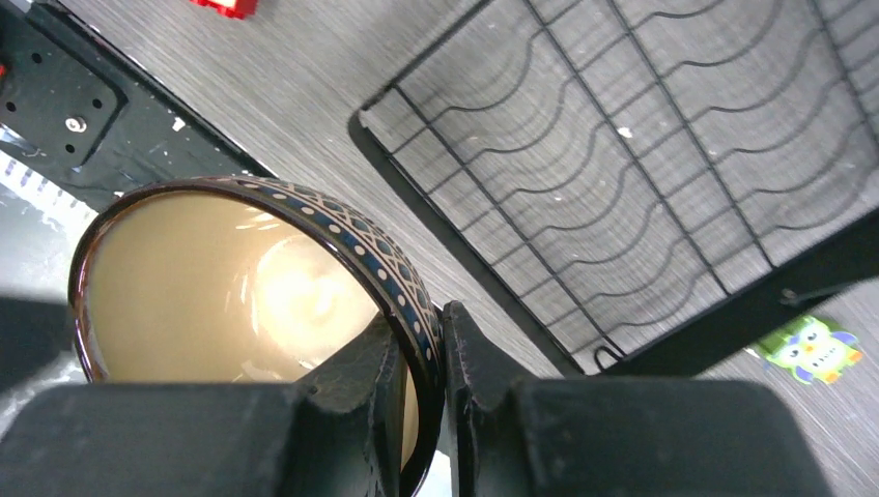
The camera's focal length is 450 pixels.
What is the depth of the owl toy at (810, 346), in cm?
36.6
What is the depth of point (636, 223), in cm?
32.4
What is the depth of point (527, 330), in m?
0.374
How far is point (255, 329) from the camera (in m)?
0.164
